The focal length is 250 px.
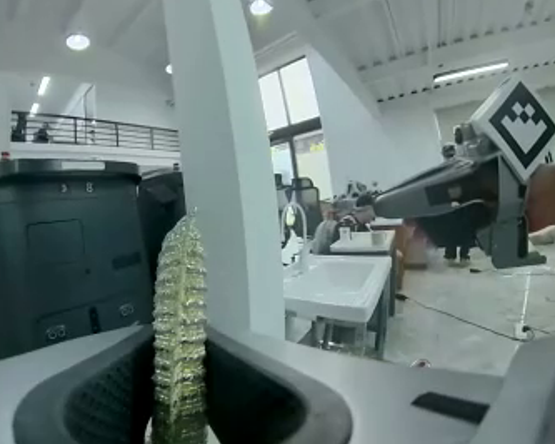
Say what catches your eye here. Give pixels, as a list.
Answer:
- thin green scrubber (182, 316)

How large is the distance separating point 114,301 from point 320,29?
9.743 ft

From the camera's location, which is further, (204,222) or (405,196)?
(204,222)

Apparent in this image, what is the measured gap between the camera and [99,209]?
2.048ft

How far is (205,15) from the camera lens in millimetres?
699

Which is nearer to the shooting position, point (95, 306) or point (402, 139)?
point (95, 306)

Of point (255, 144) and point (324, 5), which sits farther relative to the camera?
point (324, 5)

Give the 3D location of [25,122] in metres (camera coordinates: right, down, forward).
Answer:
(-5.354, -2.252, 3.434)

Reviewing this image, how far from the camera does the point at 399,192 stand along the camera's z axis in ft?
0.875

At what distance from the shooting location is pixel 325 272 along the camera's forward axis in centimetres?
142.2

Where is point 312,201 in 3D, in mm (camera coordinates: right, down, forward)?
(493, -288, 3726)

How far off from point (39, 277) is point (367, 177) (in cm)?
557.8

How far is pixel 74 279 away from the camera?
1.778 feet

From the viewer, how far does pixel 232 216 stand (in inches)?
29.50

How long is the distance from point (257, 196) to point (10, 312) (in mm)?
796

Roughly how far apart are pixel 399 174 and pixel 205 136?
5.068 meters

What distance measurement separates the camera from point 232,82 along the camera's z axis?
73.4cm

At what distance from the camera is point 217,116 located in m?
0.734
